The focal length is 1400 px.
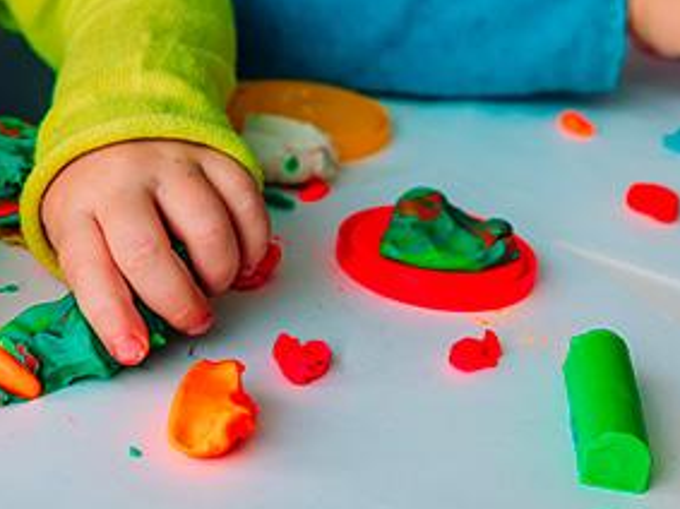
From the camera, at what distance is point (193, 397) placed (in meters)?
0.46

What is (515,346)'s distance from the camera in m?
0.52

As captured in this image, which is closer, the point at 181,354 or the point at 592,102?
the point at 181,354

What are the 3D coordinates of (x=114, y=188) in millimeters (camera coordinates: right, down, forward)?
(-81, -24, 500)

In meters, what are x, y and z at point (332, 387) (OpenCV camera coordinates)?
(0.00, 0.05, 0.48)

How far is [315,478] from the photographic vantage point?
17.1 inches

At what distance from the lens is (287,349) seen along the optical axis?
49 cm

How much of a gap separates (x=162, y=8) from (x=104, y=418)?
0.23 meters

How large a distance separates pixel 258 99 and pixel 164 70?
152 millimetres

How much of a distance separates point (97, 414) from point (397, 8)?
1.20 feet

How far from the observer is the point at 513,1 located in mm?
756

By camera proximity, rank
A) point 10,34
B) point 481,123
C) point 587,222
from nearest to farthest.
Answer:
1. point 587,222
2. point 481,123
3. point 10,34

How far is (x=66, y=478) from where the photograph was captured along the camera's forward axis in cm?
42

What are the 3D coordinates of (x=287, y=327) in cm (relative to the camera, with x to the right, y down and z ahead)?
(-2, 3, 52)

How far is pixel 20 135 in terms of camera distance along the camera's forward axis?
600mm

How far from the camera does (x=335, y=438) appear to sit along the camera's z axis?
455 millimetres

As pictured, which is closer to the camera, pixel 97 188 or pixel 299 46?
pixel 97 188

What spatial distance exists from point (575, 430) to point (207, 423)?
0.39 feet

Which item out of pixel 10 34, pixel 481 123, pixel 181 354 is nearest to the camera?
pixel 181 354

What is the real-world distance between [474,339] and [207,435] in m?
0.12

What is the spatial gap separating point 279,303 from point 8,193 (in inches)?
4.9

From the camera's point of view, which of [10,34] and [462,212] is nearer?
[462,212]

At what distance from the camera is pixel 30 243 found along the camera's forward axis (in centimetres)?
54
